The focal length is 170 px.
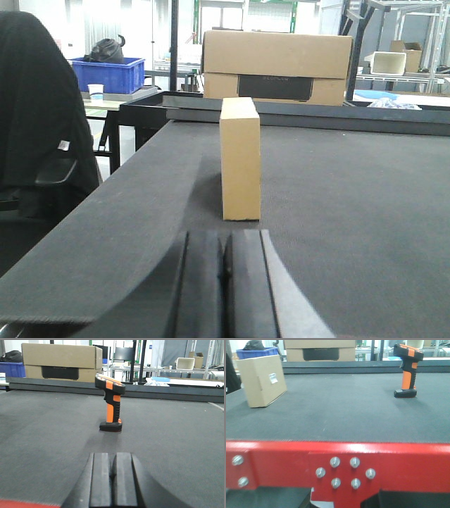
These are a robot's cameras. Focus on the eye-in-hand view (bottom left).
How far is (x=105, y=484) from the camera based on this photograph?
8.5cm

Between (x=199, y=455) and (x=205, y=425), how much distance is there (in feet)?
0.839

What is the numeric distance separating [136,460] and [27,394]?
42.97 inches

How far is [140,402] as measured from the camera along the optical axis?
3.236ft

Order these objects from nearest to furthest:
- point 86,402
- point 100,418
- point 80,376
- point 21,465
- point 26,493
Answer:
point 26,493 < point 21,465 < point 100,418 < point 86,402 < point 80,376

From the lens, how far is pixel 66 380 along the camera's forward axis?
1161mm

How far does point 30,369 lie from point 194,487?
1.170 meters

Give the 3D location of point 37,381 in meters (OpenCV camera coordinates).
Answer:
(-0.492, -0.251, 1.155)

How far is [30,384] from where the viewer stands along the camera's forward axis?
1172mm

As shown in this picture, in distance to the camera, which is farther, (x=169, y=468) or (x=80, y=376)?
(x=80, y=376)

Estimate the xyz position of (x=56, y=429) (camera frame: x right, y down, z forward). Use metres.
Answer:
(-0.186, 0.036, 0.582)

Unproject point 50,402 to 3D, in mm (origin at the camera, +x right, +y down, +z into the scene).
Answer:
(-321, -86, 906)

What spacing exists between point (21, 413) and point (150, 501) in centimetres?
76.6

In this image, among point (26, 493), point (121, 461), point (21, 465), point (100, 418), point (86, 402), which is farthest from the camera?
point (86, 402)

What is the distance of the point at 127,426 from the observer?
2.090 feet

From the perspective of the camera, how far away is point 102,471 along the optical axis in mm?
93

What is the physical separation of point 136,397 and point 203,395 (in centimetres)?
40.1

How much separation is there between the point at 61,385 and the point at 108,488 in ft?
3.742

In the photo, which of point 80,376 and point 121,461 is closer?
point 121,461

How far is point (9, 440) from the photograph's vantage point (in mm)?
498

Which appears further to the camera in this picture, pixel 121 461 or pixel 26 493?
pixel 26 493

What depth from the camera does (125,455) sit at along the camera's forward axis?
11.2 centimetres

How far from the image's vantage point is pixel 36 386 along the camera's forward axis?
3.848ft
